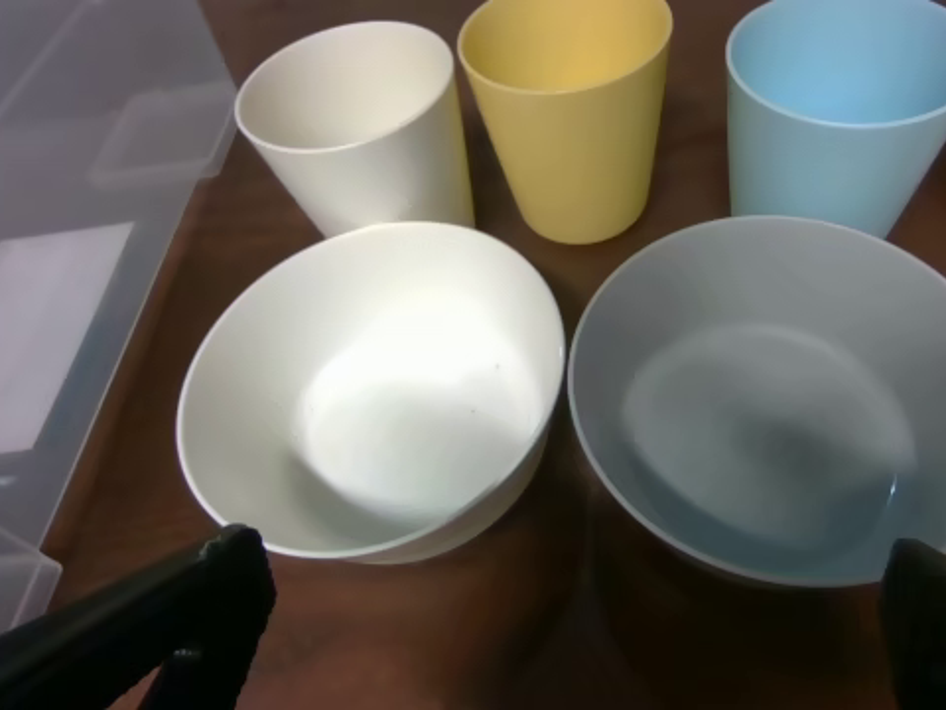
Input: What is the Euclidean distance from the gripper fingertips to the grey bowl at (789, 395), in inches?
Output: About 6.0 in.
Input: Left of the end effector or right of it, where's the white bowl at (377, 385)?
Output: Left.
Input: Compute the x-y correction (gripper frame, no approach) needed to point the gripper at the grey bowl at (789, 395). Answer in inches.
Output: 3.1 in right and 1.4 in down.
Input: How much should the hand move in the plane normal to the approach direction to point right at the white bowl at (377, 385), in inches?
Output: 2.9 in left and 1.7 in down.
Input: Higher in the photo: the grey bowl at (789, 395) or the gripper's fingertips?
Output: The grey bowl at (789, 395).
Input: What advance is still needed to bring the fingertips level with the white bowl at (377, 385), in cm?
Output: About 14.8 cm.
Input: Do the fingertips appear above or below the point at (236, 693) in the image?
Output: Above.
